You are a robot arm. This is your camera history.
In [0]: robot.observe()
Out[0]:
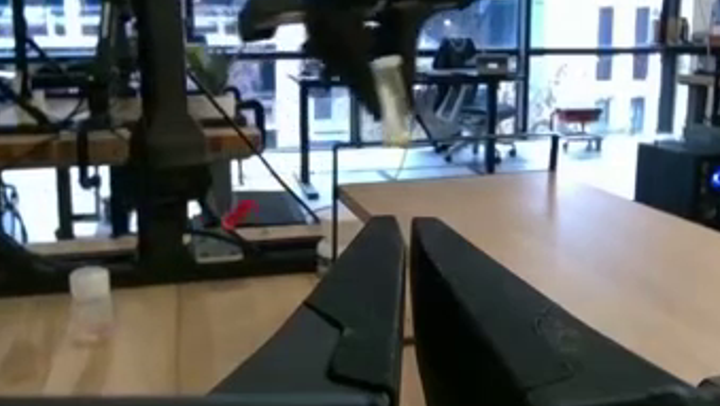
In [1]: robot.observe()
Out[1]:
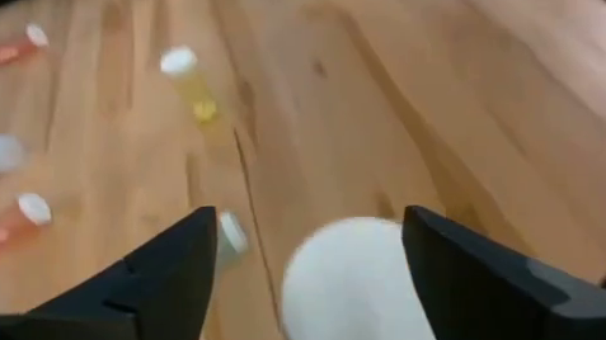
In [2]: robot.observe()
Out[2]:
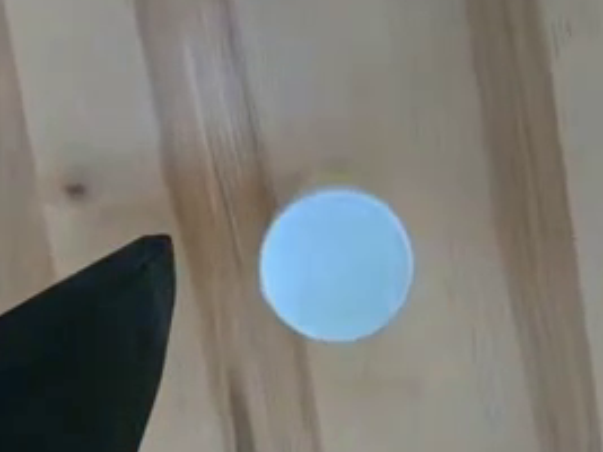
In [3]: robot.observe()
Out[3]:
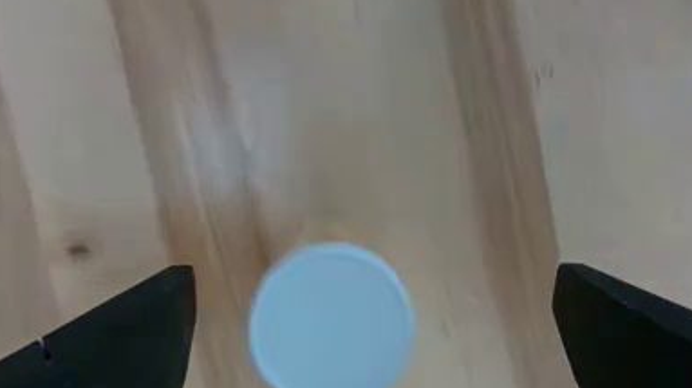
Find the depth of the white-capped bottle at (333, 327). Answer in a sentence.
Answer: The white-capped bottle at (333, 327) sits 0.09 metres from the camera.
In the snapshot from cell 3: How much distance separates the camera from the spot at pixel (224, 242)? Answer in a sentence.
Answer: The depth of the spot at pixel (224, 242) is 0.15 metres.
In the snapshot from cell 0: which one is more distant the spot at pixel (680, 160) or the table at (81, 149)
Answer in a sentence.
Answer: Between the spot at pixel (680, 160) and the table at (81, 149), the one lying at greater depth is the spot at pixel (680, 160).
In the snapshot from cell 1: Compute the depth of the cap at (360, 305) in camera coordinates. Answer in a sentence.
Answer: The distance from the camera to the cap at (360, 305) is 0.23 metres.
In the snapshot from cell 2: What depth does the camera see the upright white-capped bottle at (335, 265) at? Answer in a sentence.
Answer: In camera coordinates, the upright white-capped bottle at (335, 265) has a depth of 0.13 metres.
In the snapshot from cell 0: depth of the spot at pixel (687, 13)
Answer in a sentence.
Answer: The estimated depth of the spot at pixel (687, 13) from the camera is 4.67 metres.
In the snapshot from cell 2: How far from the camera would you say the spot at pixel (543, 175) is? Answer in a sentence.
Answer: The distance between the lens and the spot at pixel (543, 175) is 0.18 metres.
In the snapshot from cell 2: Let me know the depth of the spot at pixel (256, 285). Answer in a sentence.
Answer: The camera is separated from the spot at pixel (256, 285) by 0.19 metres.
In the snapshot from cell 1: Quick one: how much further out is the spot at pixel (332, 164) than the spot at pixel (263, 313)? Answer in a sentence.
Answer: Subtracting the depth of the spot at pixel (263, 313) from that of the spot at pixel (332, 164) gives 0.05 metres.
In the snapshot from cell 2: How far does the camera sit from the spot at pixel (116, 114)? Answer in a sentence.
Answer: As far as I can tell, the spot at pixel (116, 114) is 0.18 metres from the camera.
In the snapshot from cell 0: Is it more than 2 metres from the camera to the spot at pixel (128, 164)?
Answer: No.
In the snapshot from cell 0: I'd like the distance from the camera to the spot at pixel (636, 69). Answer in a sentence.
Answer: From the lens, the spot at pixel (636, 69) is about 5.06 metres away.
